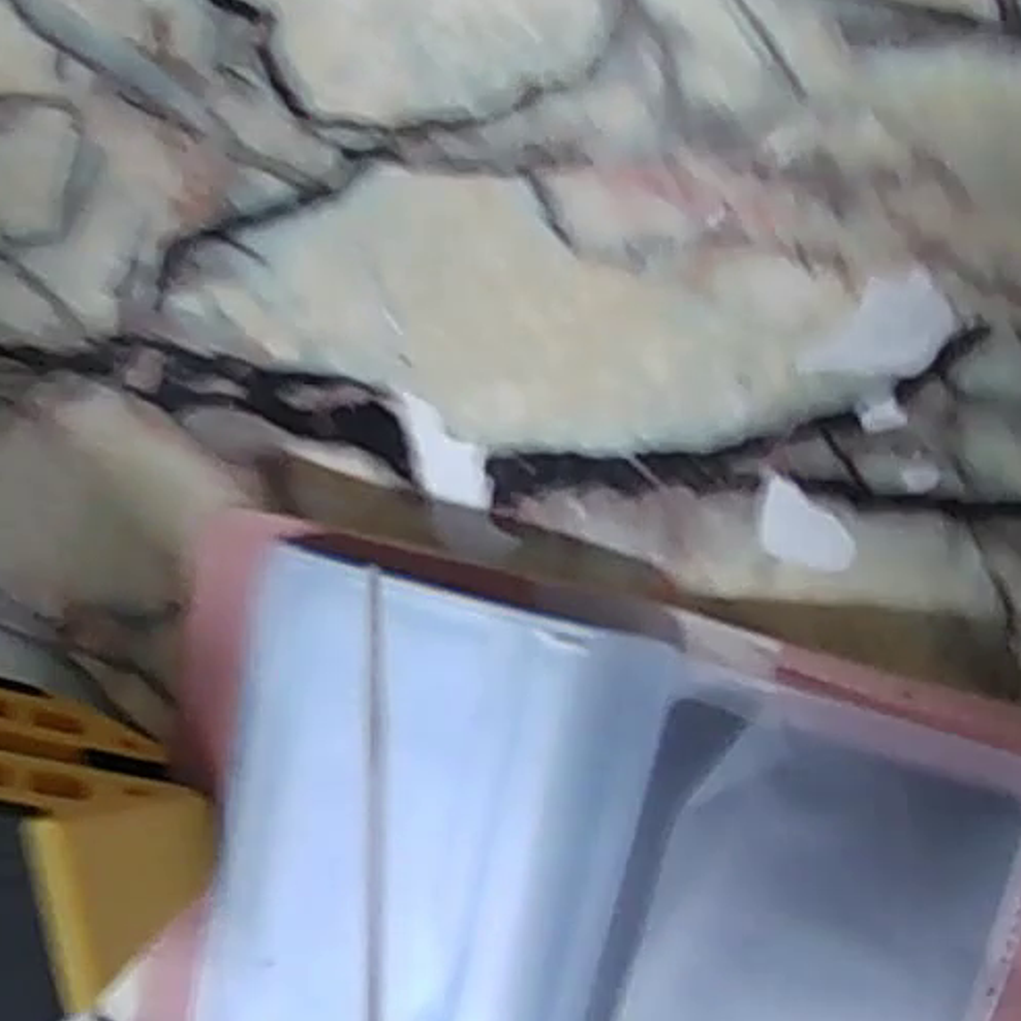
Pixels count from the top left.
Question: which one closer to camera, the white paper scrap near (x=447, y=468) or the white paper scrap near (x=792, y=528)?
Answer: the white paper scrap near (x=792, y=528)

